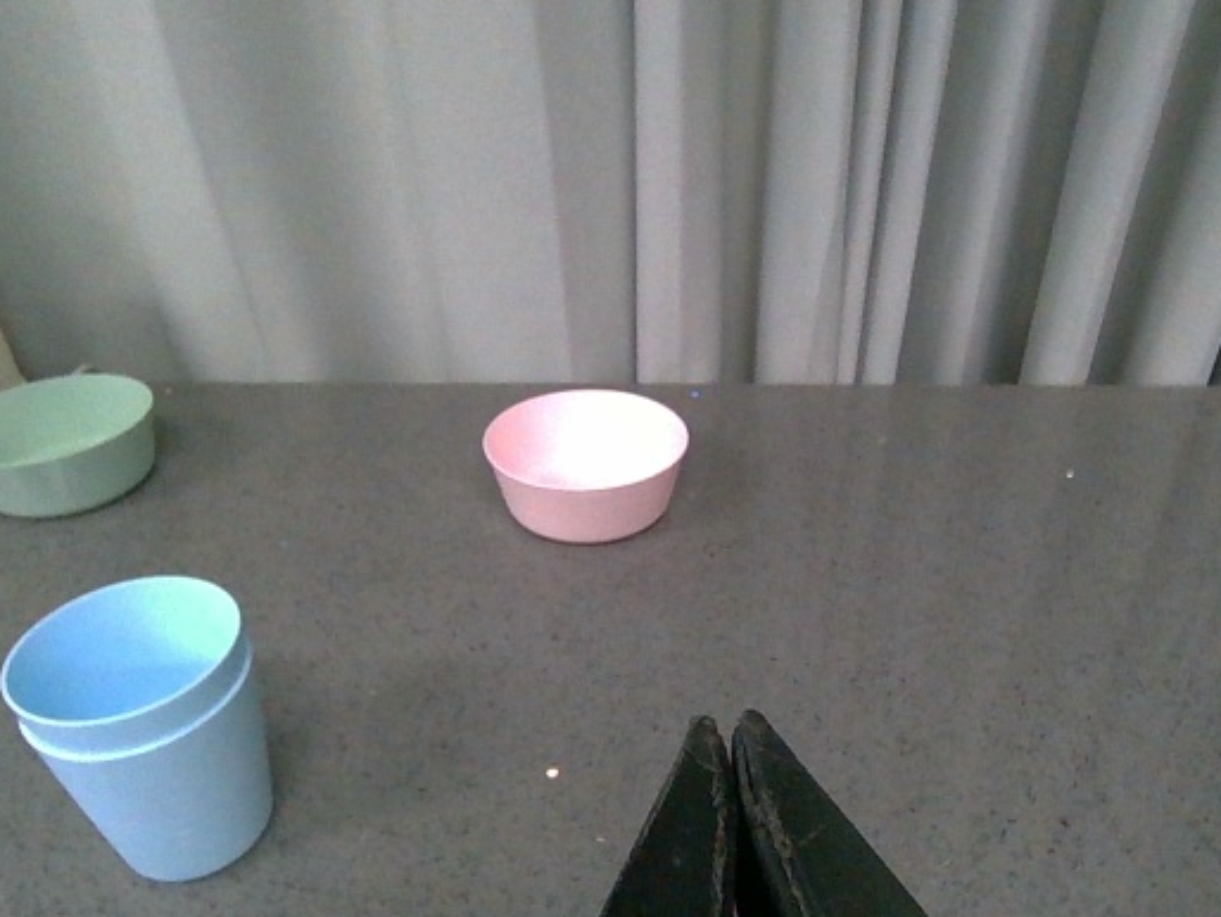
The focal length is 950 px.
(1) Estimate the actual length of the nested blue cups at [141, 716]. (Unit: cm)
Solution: 11.3 centimeters.
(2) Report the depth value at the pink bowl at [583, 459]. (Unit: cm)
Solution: 61.2 centimeters.
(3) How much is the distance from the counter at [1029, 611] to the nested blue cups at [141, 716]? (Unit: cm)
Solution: 41.0 centimeters.
